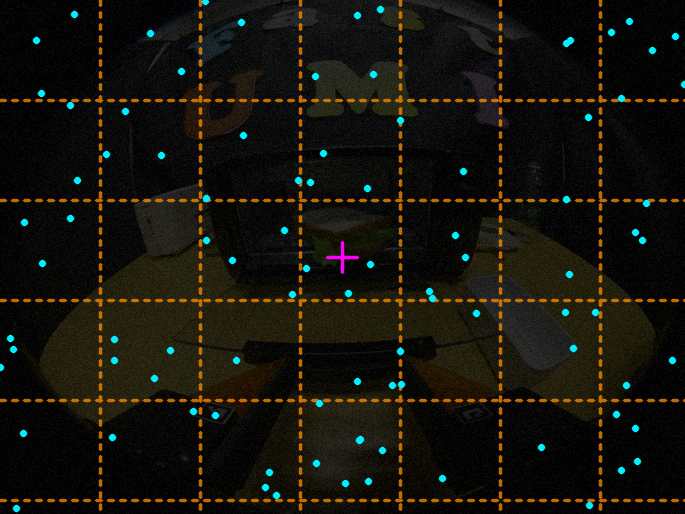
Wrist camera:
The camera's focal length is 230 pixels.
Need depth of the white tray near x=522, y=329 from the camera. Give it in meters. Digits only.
0.187

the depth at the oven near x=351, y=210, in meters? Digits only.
0.345

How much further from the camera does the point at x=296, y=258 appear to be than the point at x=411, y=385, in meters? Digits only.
0.208

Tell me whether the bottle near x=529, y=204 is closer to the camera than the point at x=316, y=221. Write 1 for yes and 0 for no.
0

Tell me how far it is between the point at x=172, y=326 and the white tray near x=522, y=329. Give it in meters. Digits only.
0.439

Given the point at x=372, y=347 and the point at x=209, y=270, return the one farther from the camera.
point at x=209, y=270

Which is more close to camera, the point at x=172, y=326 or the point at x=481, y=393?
point at x=481, y=393

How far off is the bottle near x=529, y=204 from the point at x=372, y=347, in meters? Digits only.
0.501

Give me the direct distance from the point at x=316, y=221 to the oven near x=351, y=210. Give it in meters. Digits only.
0.072

